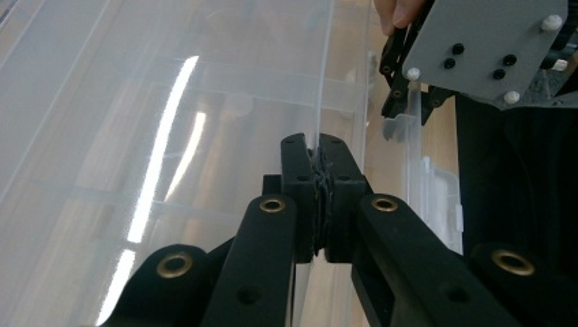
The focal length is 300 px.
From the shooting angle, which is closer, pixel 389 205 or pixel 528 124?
pixel 389 205

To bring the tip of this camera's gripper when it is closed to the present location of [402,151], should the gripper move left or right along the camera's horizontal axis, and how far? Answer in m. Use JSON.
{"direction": "right", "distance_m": 0.077}

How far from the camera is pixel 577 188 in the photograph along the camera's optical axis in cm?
28.5

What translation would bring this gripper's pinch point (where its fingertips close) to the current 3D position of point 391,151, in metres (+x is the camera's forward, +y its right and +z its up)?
(0.126, 0.074, 0.017)

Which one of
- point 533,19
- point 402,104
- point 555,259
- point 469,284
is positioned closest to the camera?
point 469,284

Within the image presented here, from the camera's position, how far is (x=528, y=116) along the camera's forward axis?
359 millimetres

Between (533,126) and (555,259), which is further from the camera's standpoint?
(533,126)

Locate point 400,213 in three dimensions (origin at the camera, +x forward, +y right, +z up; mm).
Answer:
(72, 27, -12)

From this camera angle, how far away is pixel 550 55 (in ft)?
0.45

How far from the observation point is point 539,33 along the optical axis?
0.417 ft

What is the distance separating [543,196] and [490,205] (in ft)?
0.16

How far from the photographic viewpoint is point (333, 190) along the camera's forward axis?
0.08m

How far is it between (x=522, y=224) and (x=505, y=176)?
0.06m

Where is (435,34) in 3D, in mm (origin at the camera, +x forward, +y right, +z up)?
(134, 67, 59)

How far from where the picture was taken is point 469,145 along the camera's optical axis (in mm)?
384

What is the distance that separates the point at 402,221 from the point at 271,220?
31 millimetres

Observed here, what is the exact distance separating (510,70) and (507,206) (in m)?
0.24

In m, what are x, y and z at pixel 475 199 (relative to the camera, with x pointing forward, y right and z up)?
(0.345, 0.218, -0.042)

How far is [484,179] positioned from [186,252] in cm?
38.6

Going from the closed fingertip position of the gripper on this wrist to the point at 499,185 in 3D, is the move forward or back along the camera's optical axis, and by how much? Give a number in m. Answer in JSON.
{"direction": "forward", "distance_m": 0.222}

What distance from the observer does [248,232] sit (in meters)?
0.07

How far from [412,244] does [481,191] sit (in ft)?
1.14

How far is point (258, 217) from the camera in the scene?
71 mm

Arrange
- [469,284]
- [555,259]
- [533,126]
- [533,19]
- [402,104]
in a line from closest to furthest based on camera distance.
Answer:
[469,284] < [533,19] < [402,104] < [555,259] < [533,126]

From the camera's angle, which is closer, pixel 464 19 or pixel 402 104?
pixel 464 19

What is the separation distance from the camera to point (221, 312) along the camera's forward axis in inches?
1.87

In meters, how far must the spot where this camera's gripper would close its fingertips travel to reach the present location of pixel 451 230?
0.16
